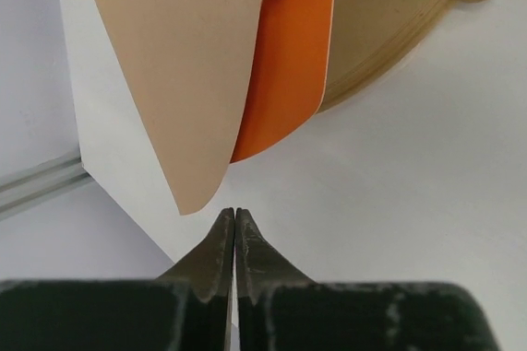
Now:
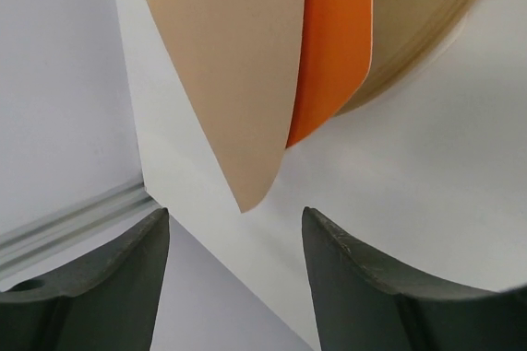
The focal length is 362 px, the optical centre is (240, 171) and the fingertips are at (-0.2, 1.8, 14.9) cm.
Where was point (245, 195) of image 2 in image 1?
[186, 201]
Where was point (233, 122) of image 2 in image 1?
[176, 127]
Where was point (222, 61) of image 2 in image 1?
[168, 60]
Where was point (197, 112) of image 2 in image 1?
[139, 108]
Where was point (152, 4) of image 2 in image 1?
out of view
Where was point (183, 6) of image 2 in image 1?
out of view
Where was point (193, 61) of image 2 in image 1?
[136, 53]
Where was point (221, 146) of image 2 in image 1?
[163, 148]
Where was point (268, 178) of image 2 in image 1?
[210, 189]
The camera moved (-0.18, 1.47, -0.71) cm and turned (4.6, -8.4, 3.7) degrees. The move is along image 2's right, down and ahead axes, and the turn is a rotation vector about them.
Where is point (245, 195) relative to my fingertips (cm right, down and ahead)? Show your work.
Same point in image 1: (186, 201)
Lens distortion: small
Corrected for the turn = (186, 201) rotated by (-4.6, 8.4, -3.7) degrees = (242, 232)
Shift in y = 232 - 195 = 37 px
Pixels from centre = 232 - 171 = 61 px
Depth = (focal length * move down - pixels from centre * move ahead) / shift = (362 * 1.47 - 61 * (-0.71)) / 37 = (532.14 - (-43.31)) / 37 = 575.45 / 37 = 15.6 cm
Right of the camera = (x - centre x) * depth / focal length = (245 - 240) * 15.6 / 362 = 0.2 cm
Down from the camera = (y - centre y) * depth / focal length = (195 - 171) * 15.6 / 362 = 1.0 cm
From the fingertips = (right, down, depth) - fingertips = (0.2, 1.0, 15.6) - (-0.2, 1.8, 14.9) = (0.4, -0.8, 0.7) cm
Would closing now pinch that exact spot? maybe
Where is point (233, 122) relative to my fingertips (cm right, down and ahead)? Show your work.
Same point in image 1: (176, 127)
Lens distortion: small
Corrected for the turn = (176, 127) rotated by (-4.6, 8.4, -3.7) degrees = (228, 159)
Shift in y = 159 - 122 = 37 px
Pixels from centre = 159 - 171 = -12 px
Depth = (focal length * move down - pixels from centre * move ahead) / shift = (362 * 1.47 - (-12) * (-0.71)) / 37 = (532.14 - 8.52) / 37 = 523.62 / 37 = 14.2 cm
Right of the camera = (x - centre x) * depth / focal length = (233 - 240) * 14.2 / 362 = -0.3 cm
Down from the camera = (y - centre y) * depth / focal length = (122 - 171) * 14.2 / 362 = -1.9 cm
From the fingertips = (right, down, depth) - fingertips = (-0.3, -1.9, 14.2) - (-0.2, 1.8, 14.9) = (-0.1, -3.7, -0.7) cm
Would closing now pinch that exact spot? no
